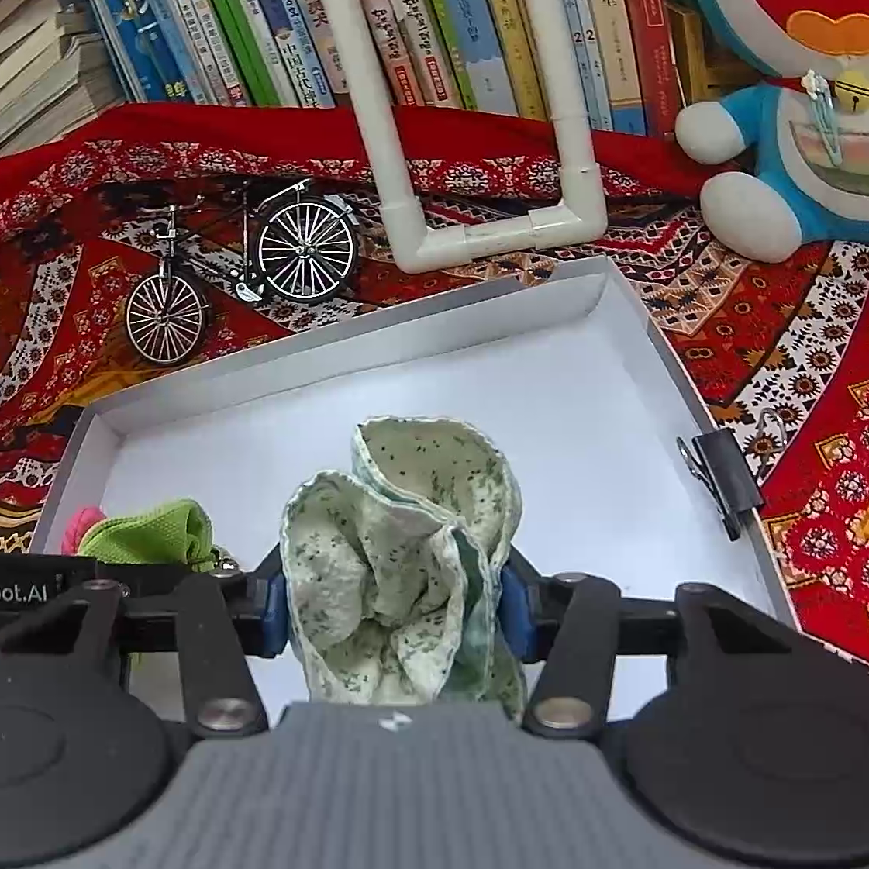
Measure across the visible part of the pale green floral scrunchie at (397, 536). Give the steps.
Actual size ≈ 4.6 cm
Edges: (283, 570), (503, 566)
Size in the image = √((503 − 283)² + (570 − 566)²) = 220 px
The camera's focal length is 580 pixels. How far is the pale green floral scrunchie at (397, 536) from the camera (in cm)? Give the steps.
Depth = focal length × actual size / size in the image = 580 × 4.6 / 220 = 12.1 cm
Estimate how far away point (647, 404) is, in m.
0.225
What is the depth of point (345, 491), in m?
0.124
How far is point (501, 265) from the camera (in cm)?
33.6
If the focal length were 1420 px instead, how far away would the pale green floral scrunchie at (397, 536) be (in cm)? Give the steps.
Depth = focal length × actual size / size in the image = 1420 × 4.6 / 220 = 29.7 cm
